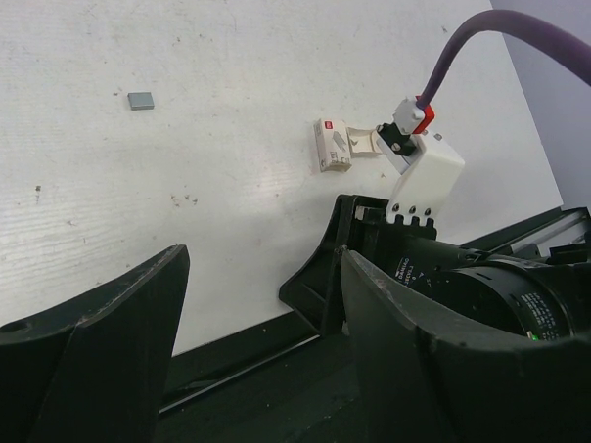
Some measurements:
> fingertips to the grey chip near (x=142, y=101) under 12 cm? (Y/N)
N
